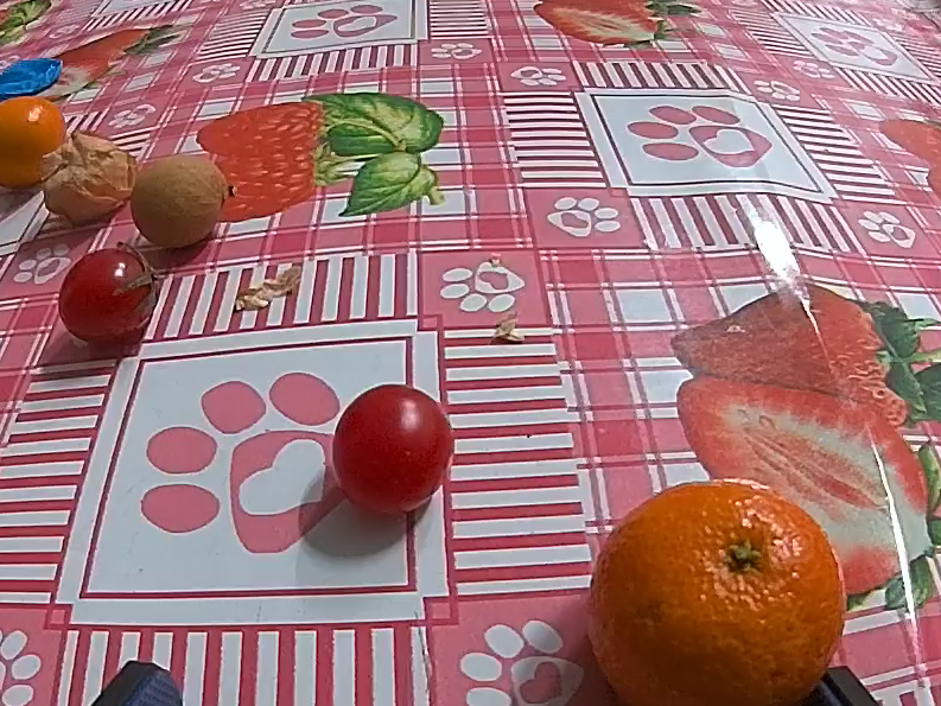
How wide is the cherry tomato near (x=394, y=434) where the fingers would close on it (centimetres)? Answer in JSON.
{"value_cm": 2.1}
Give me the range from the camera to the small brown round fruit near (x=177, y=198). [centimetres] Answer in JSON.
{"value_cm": 17.1}
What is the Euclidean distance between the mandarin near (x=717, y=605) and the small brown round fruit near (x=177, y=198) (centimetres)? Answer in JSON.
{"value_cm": 16.2}
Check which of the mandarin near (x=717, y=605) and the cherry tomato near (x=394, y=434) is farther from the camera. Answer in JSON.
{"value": "cherry tomato"}
